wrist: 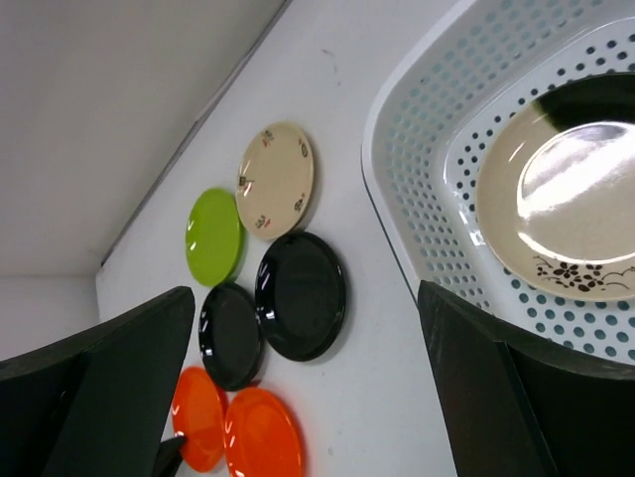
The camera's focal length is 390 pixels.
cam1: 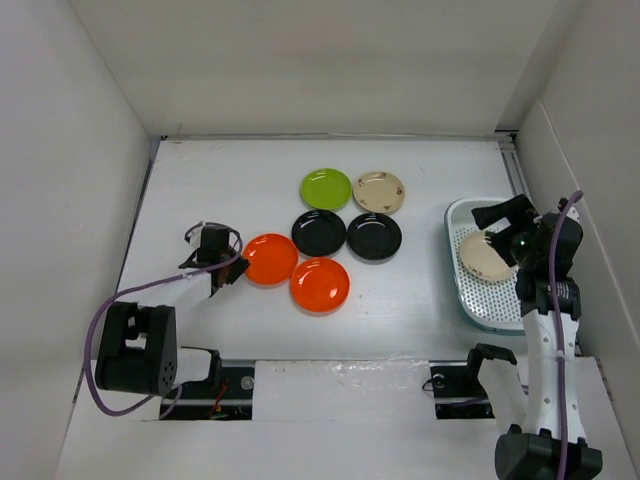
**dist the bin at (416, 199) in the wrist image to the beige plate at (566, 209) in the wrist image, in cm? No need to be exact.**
11

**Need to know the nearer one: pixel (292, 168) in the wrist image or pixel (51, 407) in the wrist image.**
pixel (51, 407) in the wrist image

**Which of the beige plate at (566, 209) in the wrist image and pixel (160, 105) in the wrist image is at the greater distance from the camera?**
pixel (160, 105) in the wrist image

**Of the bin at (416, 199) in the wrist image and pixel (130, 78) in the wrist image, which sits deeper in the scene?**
pixel (130, 78) in the wrist image

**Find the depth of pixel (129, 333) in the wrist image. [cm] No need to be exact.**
10

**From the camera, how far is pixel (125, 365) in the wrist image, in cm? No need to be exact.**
10

